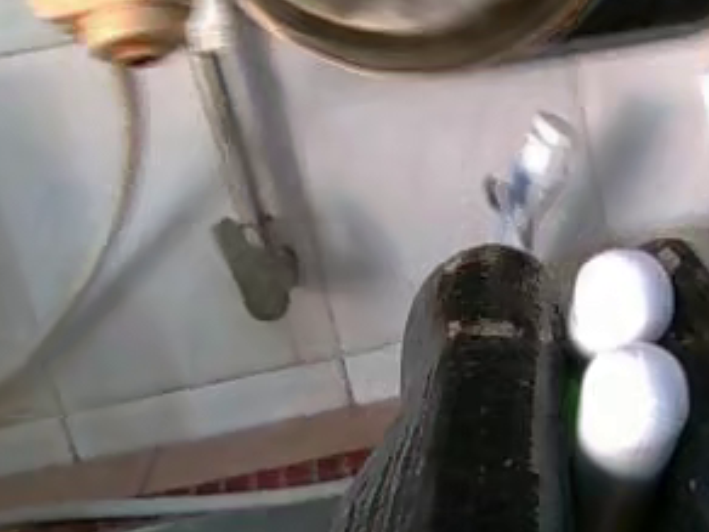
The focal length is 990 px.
### depth of pixel x=673, y=27
I'd say 22.6in.

### Let me know the depth of pixel x=603, y=406.
Roughly 2.7in.

### is pixel x=275, y=18 behind pixel x=13, y=462 depth-wise
(Y/N)
N

